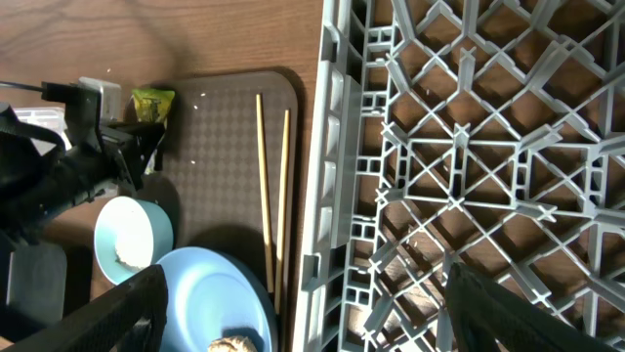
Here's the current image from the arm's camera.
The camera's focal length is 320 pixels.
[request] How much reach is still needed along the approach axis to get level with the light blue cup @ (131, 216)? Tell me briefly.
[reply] The light blue cup @ (131, 216): 12.1 inches.
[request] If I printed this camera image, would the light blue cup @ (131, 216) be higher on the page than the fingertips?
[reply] Yes.
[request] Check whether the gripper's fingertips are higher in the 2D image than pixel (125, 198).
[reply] No.
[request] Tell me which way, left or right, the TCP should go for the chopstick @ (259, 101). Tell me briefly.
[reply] Going by the photo, left.
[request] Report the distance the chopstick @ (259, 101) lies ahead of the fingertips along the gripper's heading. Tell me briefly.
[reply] 12.5 inches along the approach axis.
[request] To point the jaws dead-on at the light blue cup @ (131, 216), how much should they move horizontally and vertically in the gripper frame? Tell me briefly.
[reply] Go 10.0 inches to the left and 6.6 inches down.
